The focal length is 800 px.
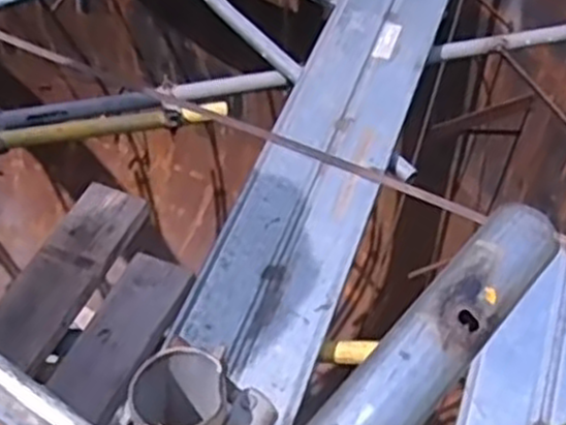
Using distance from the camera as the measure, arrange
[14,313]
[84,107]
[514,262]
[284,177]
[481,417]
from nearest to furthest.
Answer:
[514,262], [481,417], [14,313], [284,177], [84,107]

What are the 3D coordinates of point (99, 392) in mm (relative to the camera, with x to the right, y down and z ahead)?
(-339, 333, 1518)

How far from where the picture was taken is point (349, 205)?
179.3 cm

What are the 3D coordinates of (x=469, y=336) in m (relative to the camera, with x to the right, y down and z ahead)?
(0.107, 0.071, 0.456)

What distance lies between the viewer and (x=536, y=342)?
5.100 feet

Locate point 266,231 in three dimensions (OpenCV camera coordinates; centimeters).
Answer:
(-3.3, 3.9, 172.5)

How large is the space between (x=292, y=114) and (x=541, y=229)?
4.912ft

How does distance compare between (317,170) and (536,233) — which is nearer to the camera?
(536,233)

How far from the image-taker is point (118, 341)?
1.567 metres

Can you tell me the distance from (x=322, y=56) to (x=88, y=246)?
831 mm

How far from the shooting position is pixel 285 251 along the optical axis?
5.580ft

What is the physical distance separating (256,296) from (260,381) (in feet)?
0.586

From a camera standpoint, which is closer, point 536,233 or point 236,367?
point 536,233

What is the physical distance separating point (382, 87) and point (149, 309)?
0.832m

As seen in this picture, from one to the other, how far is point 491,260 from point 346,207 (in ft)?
4.313

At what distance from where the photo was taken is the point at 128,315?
5.223ft

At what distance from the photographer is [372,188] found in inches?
71.19

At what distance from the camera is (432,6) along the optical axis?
2.209 meters

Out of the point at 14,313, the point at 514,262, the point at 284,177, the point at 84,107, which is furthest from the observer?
the point at 84,107

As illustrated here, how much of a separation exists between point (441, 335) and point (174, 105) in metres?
1.662

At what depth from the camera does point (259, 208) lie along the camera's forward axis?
69.51 inches

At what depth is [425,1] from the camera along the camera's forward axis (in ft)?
7.232
